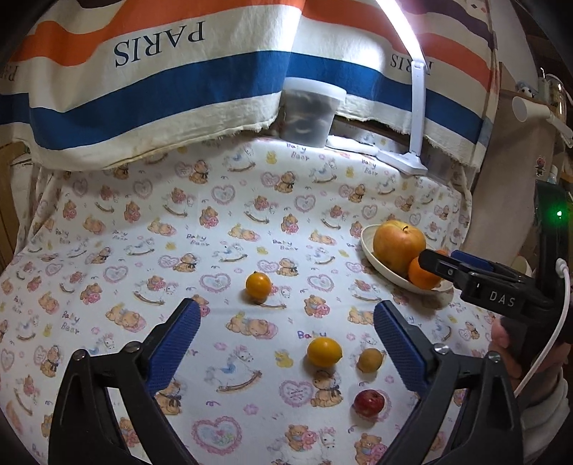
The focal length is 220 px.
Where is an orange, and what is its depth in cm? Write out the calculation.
Position in the image: (257, 284)
Edge pixels: (247, 277), (269, 294)
Size in the image = √((269 - 247)² + (294 - 277)²) = 28 px
Physical size ≈ 2.9 cm
Depth = focal length × physical size / size in the image = 220 × 2.9 / 28 = 22.8 cm
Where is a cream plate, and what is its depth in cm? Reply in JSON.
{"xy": [386, 275], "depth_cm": 28.9}
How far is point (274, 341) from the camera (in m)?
0.19
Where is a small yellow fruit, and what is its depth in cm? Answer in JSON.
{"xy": [323, 351], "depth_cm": 16.6}
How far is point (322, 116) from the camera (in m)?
0.30
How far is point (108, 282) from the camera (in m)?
0.20
